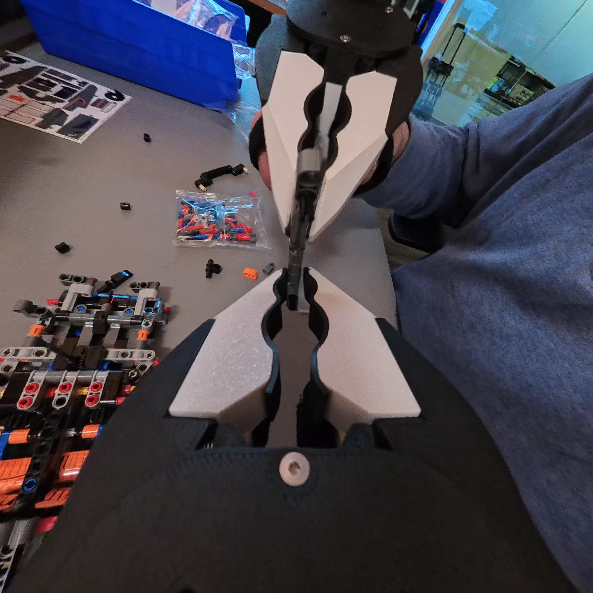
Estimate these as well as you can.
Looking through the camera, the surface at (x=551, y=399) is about 17.1 cm away.
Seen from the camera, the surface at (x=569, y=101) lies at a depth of 25.0 cm.
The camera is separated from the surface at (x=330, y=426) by 22.4 cm.
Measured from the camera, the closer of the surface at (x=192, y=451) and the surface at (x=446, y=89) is the surface at (x=192, y=451).
